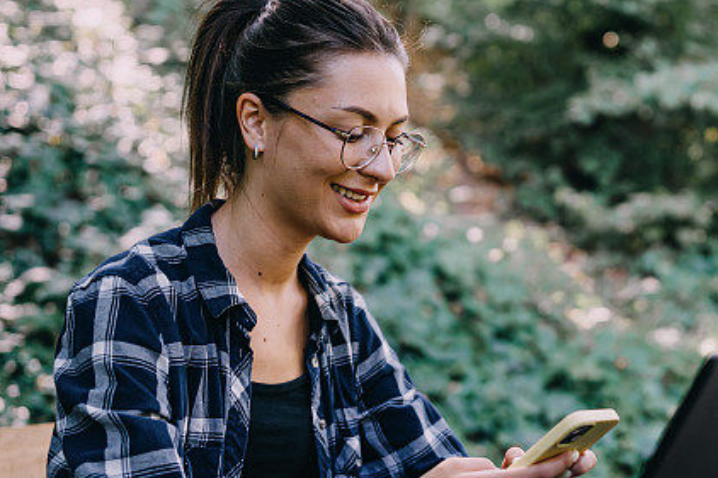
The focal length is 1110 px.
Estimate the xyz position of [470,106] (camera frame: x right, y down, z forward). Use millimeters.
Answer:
(710, -844, 7036)

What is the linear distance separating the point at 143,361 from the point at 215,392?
172mm

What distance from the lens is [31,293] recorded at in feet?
12.2

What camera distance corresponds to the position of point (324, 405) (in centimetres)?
190

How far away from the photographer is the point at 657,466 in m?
1.02

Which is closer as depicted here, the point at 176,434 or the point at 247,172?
the point at 176,434

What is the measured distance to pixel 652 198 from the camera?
5.89 metres

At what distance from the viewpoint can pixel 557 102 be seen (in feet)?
22.0

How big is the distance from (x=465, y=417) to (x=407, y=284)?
2.09 ft

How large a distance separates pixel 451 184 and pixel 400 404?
14.6 ft

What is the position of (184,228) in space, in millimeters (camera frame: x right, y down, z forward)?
(-277, -16, 1823)

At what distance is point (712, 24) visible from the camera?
644 centimetres

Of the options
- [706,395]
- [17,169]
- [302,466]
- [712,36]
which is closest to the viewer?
[706,395]

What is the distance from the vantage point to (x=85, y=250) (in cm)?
384

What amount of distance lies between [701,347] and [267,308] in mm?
3564

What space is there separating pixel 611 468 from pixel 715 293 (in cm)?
172

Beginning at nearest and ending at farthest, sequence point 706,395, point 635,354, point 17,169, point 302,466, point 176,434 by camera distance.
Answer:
point 706,395, point 176,434, point 302,466, point 17,169, point 635,354

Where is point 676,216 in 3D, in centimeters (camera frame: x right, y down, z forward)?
(172, -12, 588)

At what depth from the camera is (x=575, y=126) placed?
6.63 meters

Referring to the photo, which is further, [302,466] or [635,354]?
[635,354]

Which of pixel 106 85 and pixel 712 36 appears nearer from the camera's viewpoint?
pixel 106 85

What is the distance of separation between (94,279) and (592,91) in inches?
199

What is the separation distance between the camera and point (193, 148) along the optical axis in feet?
6.77
